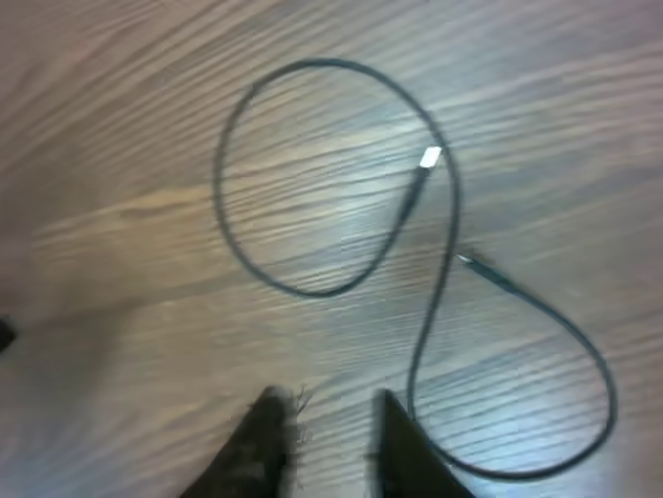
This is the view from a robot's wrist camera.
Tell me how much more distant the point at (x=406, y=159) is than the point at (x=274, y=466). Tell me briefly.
22.8 centimetres farther.
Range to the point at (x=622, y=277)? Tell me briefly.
Roughly 27.8 centimetres.
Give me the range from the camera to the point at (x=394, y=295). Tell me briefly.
30.9 centimetres from the camera.
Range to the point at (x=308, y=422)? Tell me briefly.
About 33.5 centimetres from the camera.
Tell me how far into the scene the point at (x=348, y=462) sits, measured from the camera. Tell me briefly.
It's 33.3 centimetres away.
